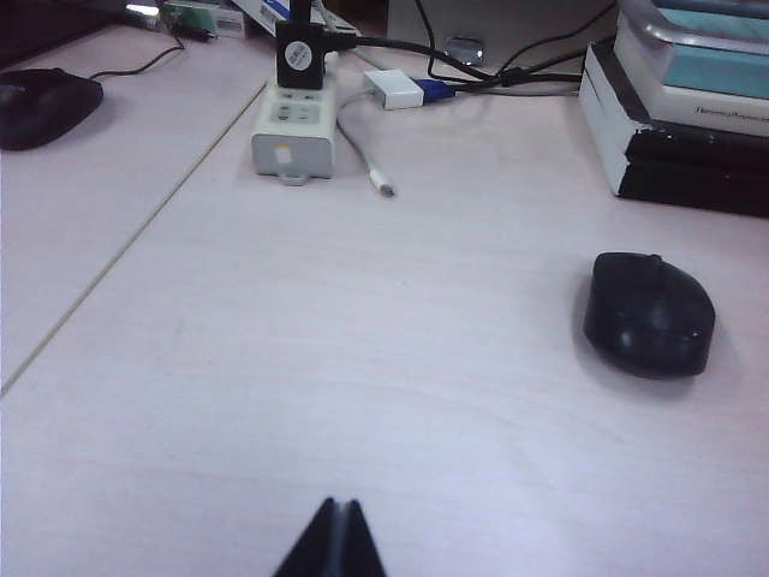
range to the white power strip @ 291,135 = 0.38 metres
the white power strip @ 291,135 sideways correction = left by 0.07 metres
